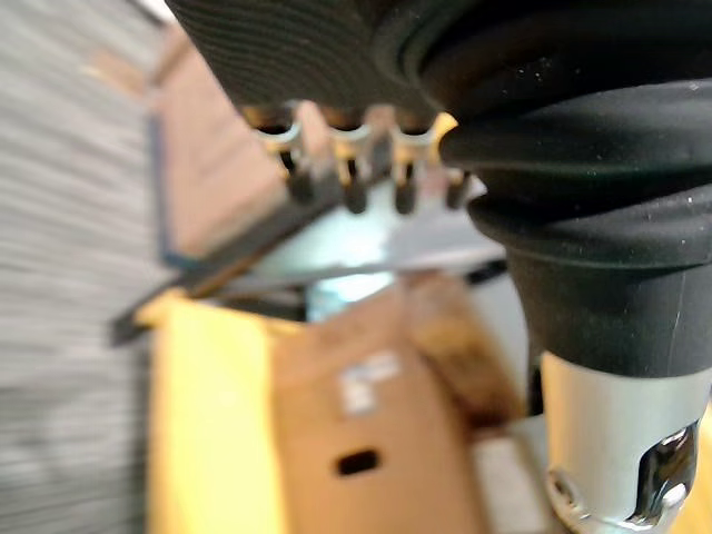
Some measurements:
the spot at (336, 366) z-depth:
470 mm
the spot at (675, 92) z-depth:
43 mm
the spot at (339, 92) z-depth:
85 mm
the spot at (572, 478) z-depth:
110 mm
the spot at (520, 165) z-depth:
57 mm
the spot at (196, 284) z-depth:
452 mm
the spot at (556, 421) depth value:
107 mm
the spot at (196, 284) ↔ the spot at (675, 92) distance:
491 mm
